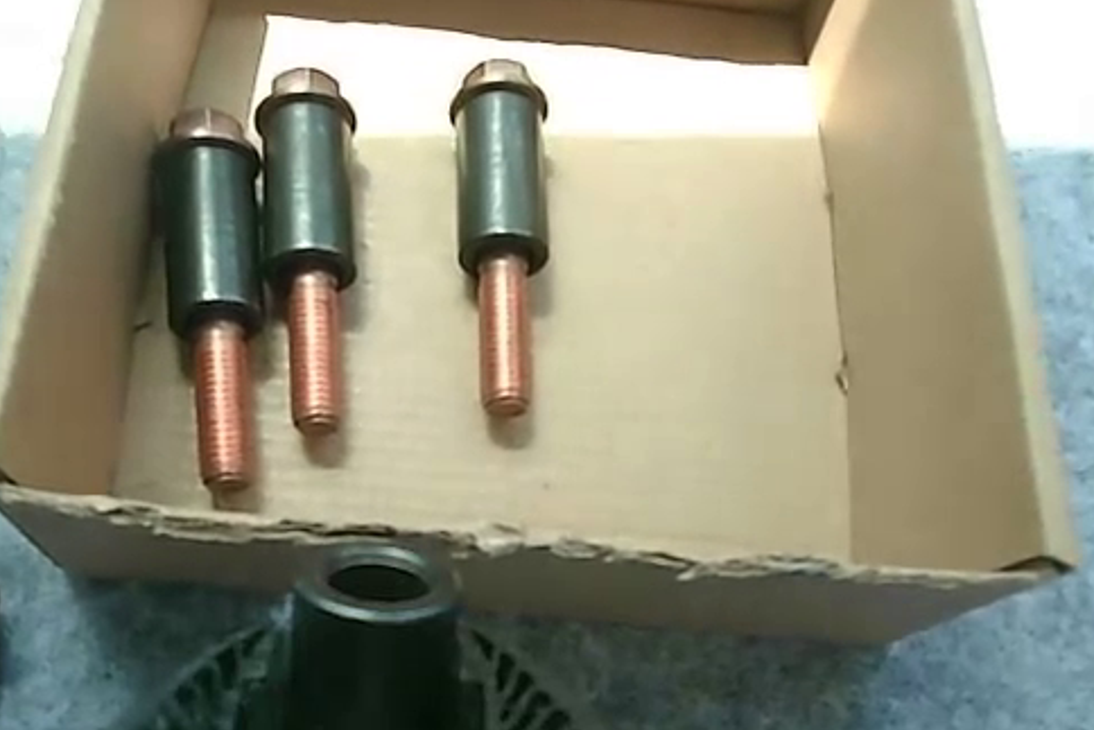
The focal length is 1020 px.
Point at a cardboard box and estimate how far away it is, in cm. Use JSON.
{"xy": [789, 430], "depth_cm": 20.4}
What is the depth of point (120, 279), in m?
0.19
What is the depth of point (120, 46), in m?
0.17
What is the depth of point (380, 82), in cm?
22.8
